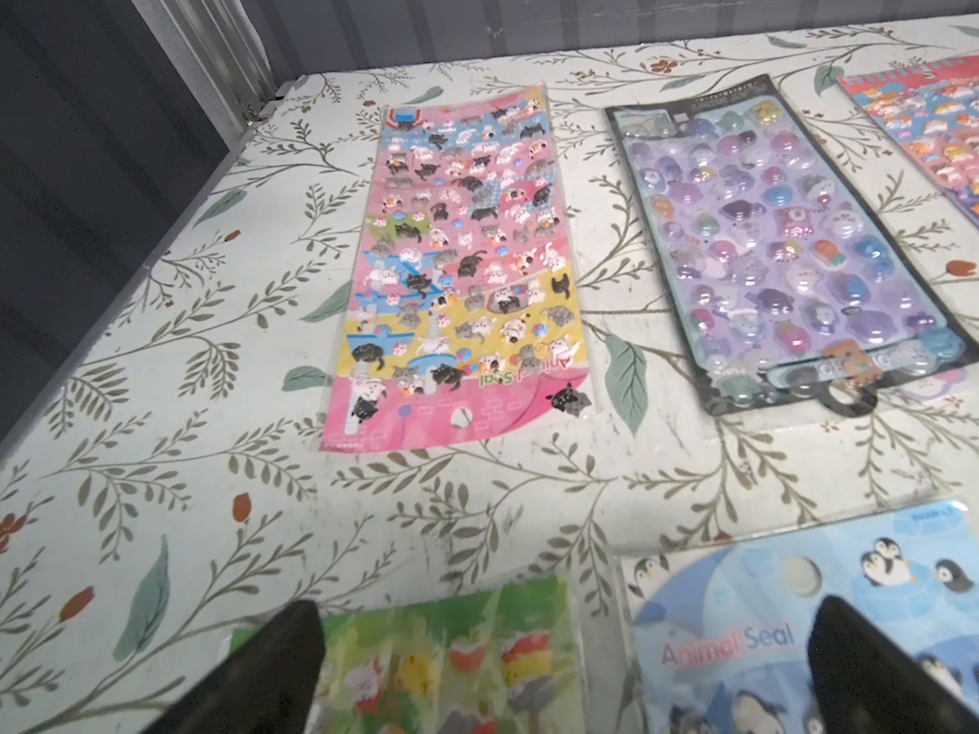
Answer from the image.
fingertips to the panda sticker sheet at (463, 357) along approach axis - 10.6 centimeters.
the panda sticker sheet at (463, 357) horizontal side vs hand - Left.
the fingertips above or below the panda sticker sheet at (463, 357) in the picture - Below.
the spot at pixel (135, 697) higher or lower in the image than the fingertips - Lower.
